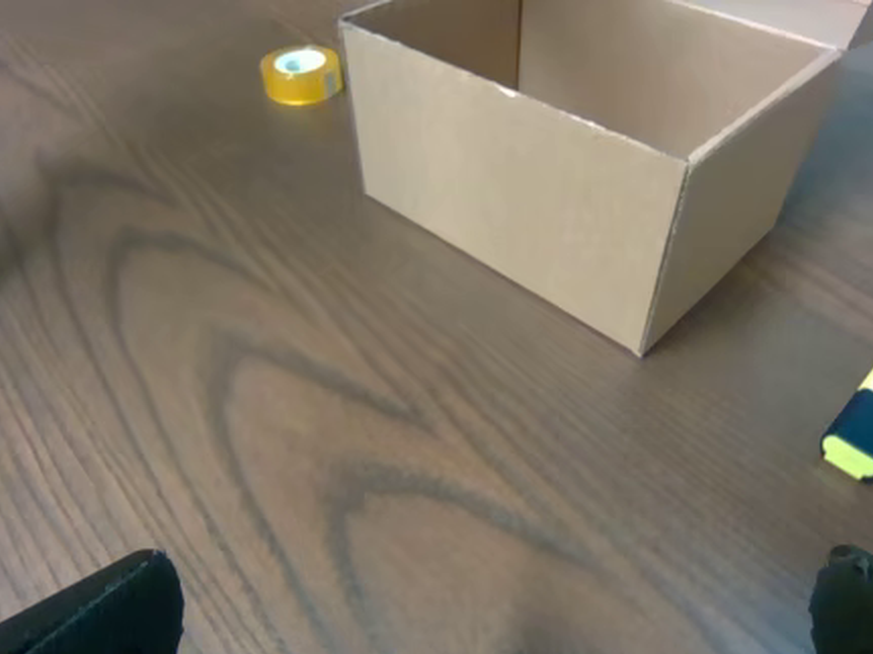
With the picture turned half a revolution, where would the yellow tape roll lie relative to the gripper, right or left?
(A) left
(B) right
(B) right
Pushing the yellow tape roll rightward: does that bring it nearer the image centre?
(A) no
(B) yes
(B) yes
